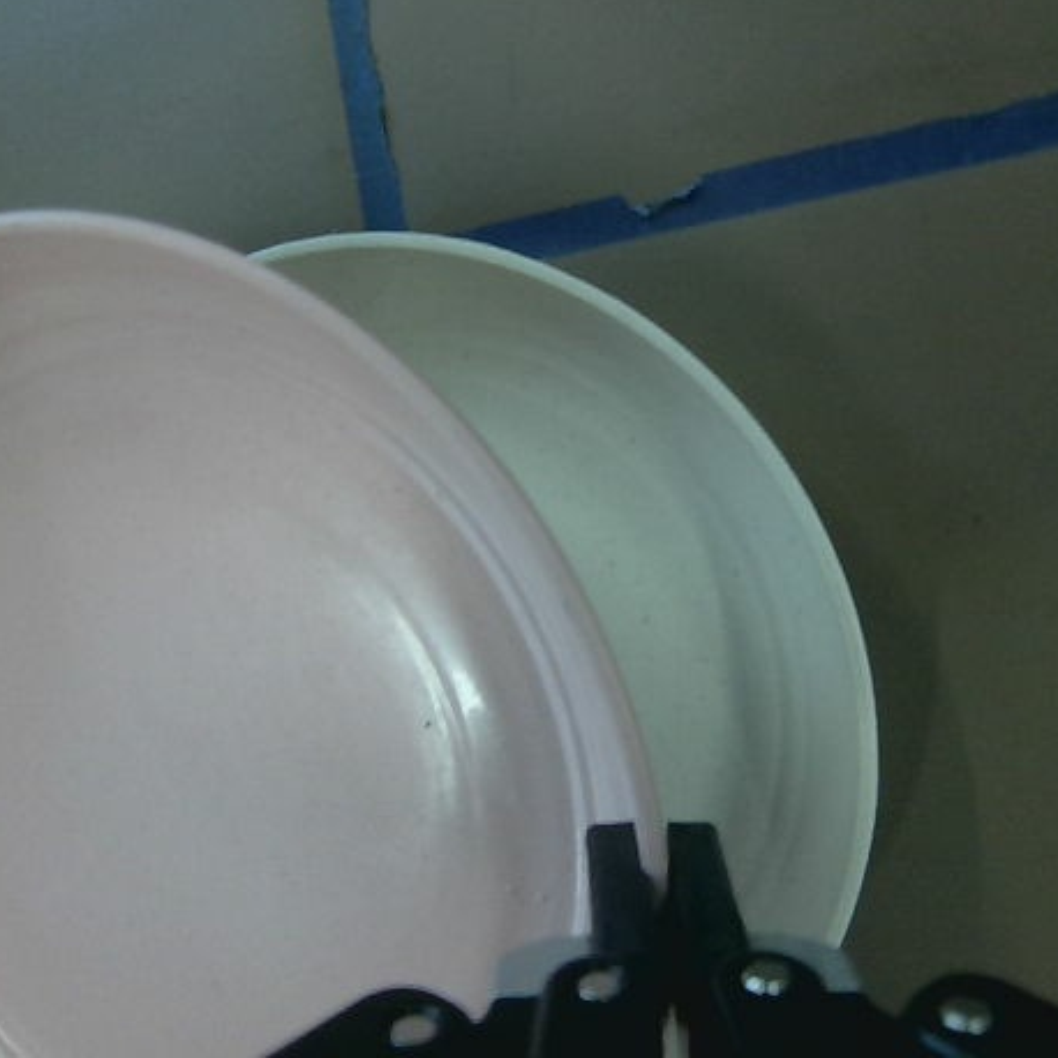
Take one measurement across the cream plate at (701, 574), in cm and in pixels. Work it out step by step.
Actual size ≈ 14.1 cm
Edge pixels: (431, 237), (873, 838)
Apparent size = √((873 − 431)² + (838 − 237)²) = 746 px
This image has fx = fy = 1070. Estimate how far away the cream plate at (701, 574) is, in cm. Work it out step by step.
Distance = focal length × actual size / apparent size = 1070 × 14.1 / 746 = 20.2 cm
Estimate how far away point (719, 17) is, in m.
0.216
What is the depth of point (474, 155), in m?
0.233
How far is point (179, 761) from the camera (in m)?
0.191
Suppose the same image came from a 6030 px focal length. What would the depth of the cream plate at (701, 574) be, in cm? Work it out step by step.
Distance = focal length × actual size / apparent size = 6030 × 14.1 / 746 = 114.0 cm
